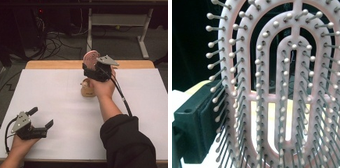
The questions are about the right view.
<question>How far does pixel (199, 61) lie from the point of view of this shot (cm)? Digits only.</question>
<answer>137.8</answer>
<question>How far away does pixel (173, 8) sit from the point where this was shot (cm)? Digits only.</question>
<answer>115.1</answer>
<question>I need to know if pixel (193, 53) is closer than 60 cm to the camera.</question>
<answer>No.</answer>
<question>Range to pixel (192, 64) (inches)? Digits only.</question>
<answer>52.5</answer>
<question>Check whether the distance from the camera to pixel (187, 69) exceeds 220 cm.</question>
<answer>No.</answer>
